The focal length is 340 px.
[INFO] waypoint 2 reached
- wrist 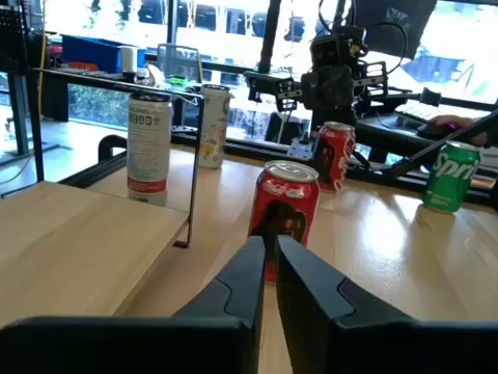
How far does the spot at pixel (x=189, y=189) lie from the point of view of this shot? Around 0.559 meters.
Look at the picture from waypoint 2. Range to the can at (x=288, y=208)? Depth: 0.321 meters.
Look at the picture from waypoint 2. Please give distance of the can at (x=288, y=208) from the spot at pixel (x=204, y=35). That's roughly 3.412 meters.
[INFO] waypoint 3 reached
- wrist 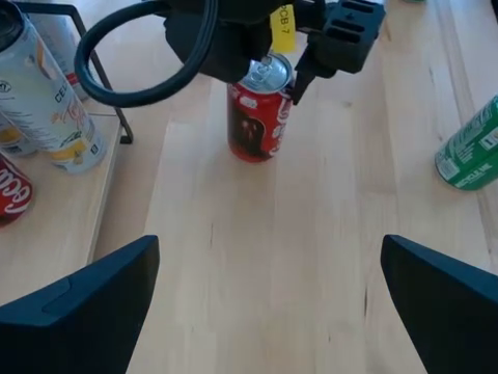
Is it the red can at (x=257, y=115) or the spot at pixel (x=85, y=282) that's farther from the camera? The red can at (x=257, y=115).
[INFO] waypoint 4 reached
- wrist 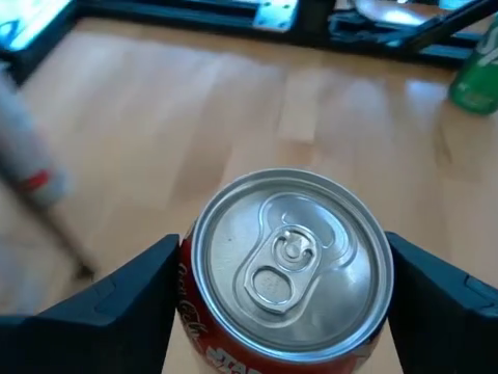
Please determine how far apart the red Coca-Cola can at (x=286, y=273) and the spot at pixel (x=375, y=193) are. Somewhere around 0.304 meters.
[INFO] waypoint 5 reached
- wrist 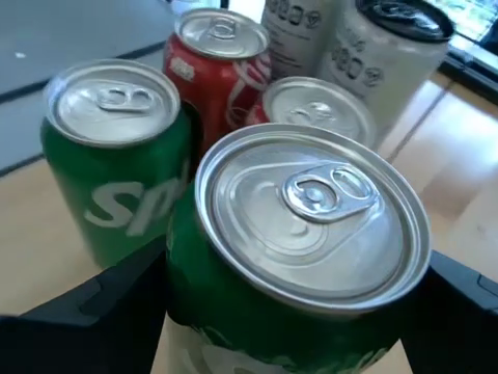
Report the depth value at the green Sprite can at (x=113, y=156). Depth: 0.132 meters.
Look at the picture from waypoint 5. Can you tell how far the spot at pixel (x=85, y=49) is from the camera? That's 1.788 meters.
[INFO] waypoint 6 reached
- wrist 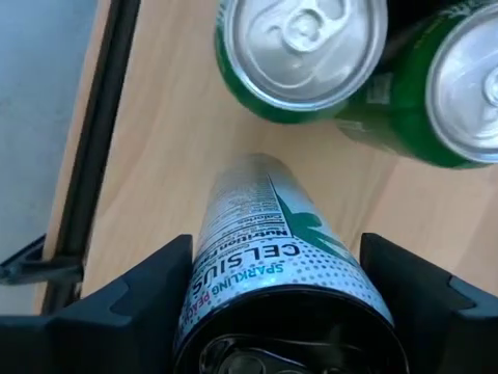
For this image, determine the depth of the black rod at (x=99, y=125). Roughly 0.261 meters.
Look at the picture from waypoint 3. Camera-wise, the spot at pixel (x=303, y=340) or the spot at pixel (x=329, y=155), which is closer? The spot at pixel (x=303, y=340) is closer to the camera.
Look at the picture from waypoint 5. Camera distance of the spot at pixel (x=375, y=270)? Depth: 0.071 meters.
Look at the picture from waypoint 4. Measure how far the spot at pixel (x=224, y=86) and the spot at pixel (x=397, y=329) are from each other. Roughly 0.405 meters.
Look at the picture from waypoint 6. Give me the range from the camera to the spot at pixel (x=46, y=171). 1.150 meters from the camera.
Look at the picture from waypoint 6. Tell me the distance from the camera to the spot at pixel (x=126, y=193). Maybe 0.258 meters.
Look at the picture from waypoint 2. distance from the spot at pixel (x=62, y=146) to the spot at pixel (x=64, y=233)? approx 3.207 meters
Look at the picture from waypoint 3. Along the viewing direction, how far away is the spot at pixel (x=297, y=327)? Its depth is about 0.330 meters.
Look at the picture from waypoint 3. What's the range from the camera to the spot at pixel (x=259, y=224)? Around 0.373 meters.
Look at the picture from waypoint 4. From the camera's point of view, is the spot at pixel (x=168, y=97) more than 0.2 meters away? yes
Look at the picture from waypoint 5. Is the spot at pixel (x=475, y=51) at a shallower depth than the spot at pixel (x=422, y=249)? no
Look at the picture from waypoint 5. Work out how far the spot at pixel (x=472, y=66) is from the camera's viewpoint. Estimated at 0.587 meters.
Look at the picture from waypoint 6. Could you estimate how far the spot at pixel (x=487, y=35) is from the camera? The spot at pixel (x=487, y=35) sits about 0.115 meters away.
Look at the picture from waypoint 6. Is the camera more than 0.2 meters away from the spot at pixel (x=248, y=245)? no
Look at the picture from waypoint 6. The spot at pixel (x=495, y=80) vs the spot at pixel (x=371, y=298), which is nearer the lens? The spot at pixel (x=371, y=298), by the look of it.
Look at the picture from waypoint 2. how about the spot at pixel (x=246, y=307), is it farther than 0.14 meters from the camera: no
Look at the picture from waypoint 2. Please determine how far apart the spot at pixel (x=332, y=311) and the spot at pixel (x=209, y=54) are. Straight line: 3.629 meters.
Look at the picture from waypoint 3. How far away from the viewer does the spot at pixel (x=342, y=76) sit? 0.470 meters, roughly.
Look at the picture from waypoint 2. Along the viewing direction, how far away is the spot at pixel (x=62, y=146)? About 3.081 meters from the camera.
